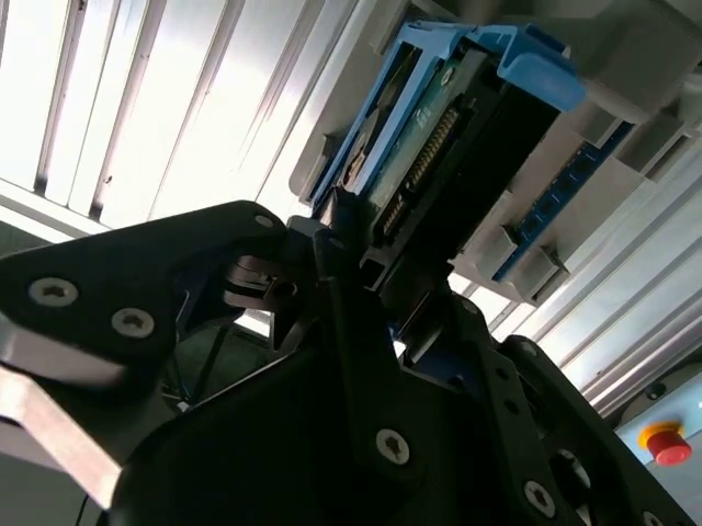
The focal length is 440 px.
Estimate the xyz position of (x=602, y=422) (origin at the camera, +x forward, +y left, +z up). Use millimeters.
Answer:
(100, -59, -38)

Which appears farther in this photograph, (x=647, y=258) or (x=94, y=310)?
(x=647, y=258)

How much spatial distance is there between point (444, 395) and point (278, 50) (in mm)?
241

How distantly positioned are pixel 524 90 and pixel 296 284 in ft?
0.23

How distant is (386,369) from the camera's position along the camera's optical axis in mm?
79

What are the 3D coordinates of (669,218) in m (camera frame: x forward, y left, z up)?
(0.311, -0.232, 0.031)

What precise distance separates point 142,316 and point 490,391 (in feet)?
0.22

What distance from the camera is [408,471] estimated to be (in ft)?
0.20

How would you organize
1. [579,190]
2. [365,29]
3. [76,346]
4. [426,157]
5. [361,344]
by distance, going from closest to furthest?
[76,346] → [361,344] → [426,157] → [365,29] → [579,190]

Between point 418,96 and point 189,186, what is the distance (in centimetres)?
21.5

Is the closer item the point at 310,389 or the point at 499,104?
the point at 310,389

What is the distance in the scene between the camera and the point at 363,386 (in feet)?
0.24

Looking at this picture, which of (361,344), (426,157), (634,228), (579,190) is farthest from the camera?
(634,228)

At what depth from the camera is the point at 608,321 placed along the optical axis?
1.183 feet

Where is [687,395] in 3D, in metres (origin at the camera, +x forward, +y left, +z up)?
(0.349, -0.275, -0.109)

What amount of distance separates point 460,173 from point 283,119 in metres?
0.20

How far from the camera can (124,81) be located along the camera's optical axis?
0.898ft

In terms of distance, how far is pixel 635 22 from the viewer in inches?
4.87

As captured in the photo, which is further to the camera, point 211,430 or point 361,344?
point 361,344

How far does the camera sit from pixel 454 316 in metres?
0.12

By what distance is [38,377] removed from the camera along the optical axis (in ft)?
0.21

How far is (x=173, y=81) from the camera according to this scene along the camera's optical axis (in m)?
0.27

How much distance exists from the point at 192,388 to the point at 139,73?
1.24 m
